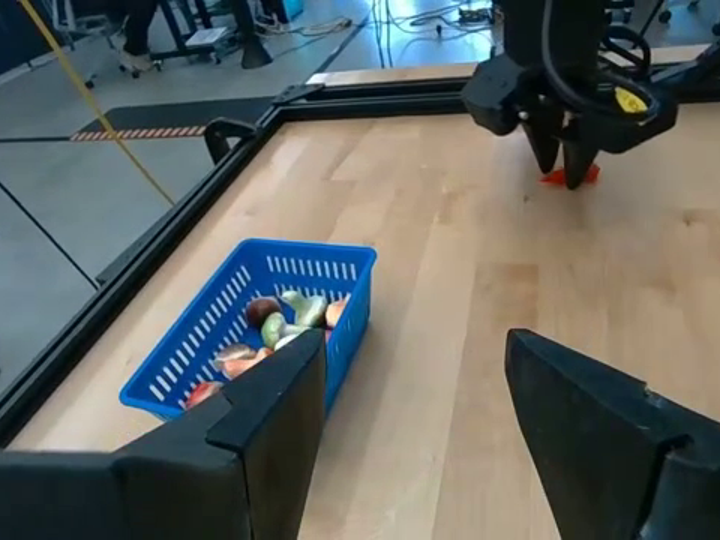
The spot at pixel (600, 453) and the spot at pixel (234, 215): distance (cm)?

49.4

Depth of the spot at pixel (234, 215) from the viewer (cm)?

52.5

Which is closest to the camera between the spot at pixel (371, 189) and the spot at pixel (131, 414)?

spot at pixel (131, 414)

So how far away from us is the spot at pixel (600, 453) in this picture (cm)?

7.0

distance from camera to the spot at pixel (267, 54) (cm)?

359.6

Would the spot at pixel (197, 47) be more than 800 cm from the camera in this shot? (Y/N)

N

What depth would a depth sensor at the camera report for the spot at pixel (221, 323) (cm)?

35.3

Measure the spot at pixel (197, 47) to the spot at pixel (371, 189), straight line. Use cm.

383.1

